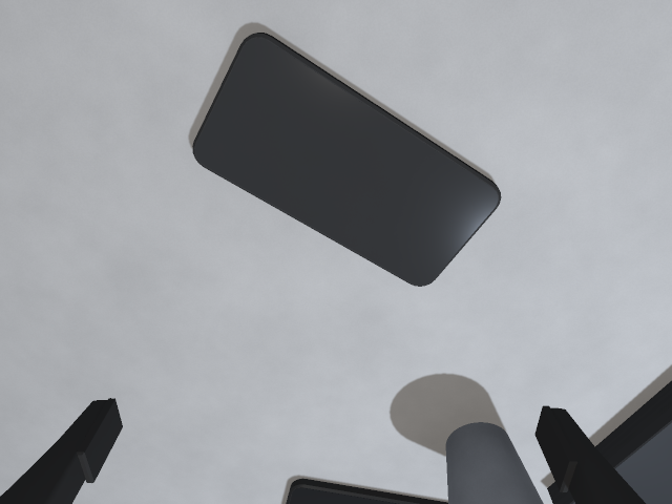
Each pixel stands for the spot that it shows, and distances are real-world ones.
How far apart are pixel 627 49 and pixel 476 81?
71 mm

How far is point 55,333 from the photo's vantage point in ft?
1.072

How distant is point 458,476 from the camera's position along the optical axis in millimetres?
324

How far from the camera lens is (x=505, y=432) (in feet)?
1.167

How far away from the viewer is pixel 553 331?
1.026 feet

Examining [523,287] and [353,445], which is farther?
[353,445]

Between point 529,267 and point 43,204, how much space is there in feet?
0.944

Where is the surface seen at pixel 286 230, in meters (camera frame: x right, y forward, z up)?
(-0.029, 0.284, 0.013)

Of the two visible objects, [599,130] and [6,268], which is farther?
[6,268]

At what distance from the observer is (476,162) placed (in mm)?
261

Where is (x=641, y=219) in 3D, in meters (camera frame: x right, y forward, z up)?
(0.172, 0.274, 0.018)

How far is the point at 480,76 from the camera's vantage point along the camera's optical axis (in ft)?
0.786

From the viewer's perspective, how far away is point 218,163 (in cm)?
25.7

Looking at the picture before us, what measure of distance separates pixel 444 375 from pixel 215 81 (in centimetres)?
23.5

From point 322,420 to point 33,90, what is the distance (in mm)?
276

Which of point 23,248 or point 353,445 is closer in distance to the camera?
point 23,248

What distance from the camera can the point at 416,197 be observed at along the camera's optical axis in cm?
26.3
